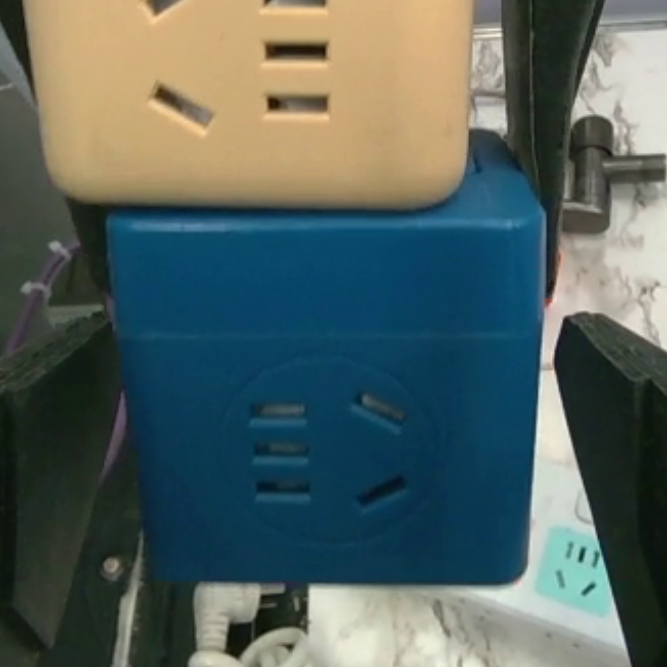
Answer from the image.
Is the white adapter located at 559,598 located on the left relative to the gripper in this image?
No.
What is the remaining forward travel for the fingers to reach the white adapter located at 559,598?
0.9 in or so.
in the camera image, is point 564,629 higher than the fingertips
No.
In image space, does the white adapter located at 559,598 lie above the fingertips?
No.
